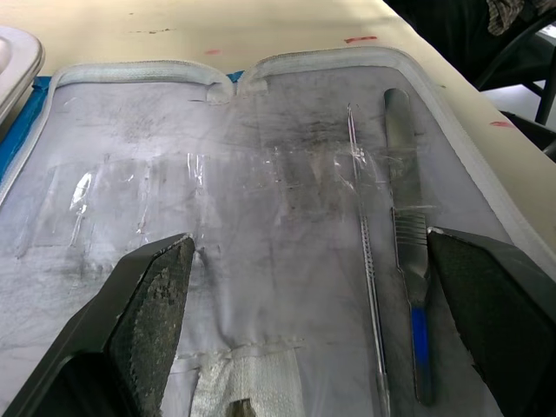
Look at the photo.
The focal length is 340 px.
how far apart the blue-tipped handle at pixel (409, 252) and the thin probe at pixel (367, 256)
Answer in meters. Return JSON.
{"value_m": 0.012}
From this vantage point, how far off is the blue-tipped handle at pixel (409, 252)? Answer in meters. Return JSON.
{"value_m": 0.099}
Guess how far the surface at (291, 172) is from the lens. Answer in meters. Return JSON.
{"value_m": 0.121}
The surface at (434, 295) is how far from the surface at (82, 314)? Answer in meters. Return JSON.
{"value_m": 0.087}
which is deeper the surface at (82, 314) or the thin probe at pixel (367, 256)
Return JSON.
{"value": "thin probe at pixel (367, 256)"}
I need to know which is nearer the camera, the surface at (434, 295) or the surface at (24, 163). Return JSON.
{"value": "surface at (434, 295)"}
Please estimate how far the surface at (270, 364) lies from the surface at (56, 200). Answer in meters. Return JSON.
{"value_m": 0.089}
